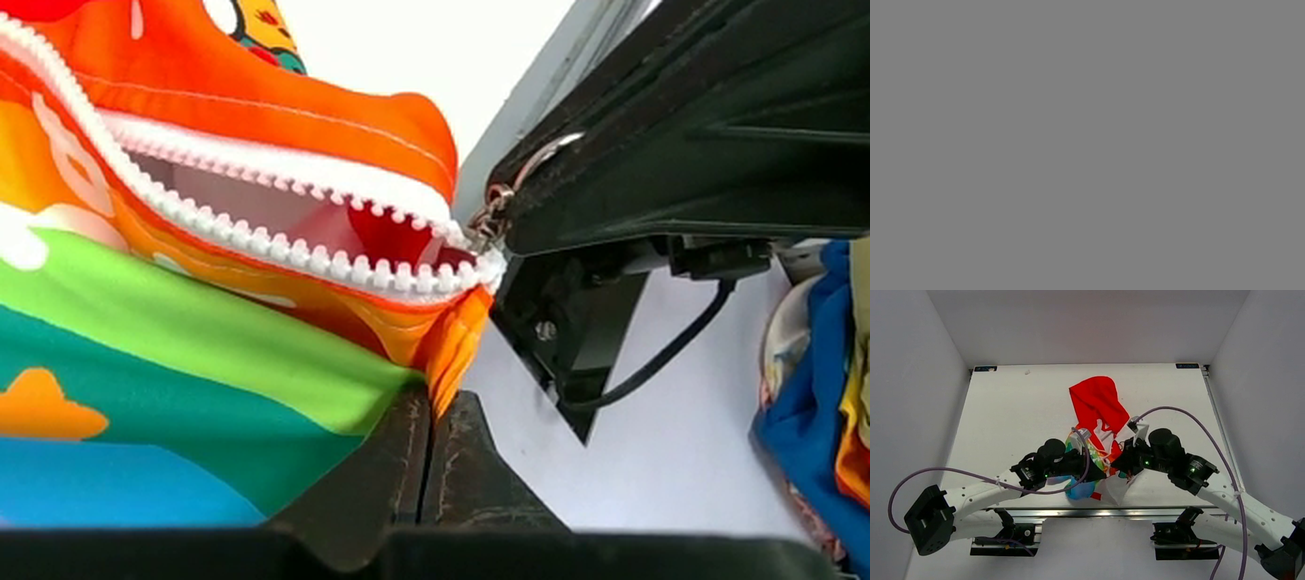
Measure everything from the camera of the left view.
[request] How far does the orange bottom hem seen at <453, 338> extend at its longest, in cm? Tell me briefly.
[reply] Measured along its longest side, the orange bottom hem seen at <453, 338> is about 2.0 cm.
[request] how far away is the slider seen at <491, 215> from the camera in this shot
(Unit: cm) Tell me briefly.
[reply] The z-distance from the camera to the slider seen at <491, 215> is 13.4 cm.
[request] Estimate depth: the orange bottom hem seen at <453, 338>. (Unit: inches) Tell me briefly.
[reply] The range from the camera to the orange bottom hem seen at <453, 338> is 5.2 in.
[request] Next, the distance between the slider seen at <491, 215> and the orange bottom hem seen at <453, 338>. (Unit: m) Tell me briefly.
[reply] Straight-line distance, the slider seen at <491, 215> to the orange bottom hem seen at <453, 338>: 0.023 m.
